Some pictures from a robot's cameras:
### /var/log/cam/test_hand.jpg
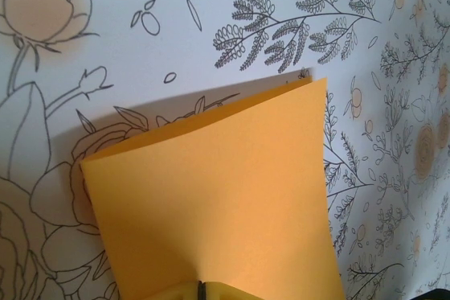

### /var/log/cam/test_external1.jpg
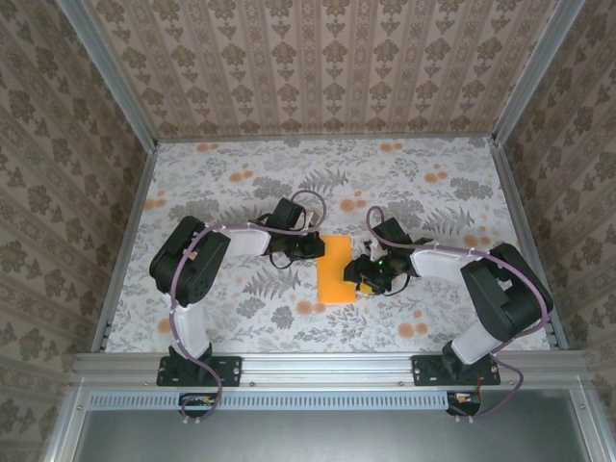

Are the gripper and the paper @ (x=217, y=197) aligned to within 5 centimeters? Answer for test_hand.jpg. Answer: Yes
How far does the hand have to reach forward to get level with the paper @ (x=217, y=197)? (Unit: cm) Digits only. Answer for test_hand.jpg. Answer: 1.3
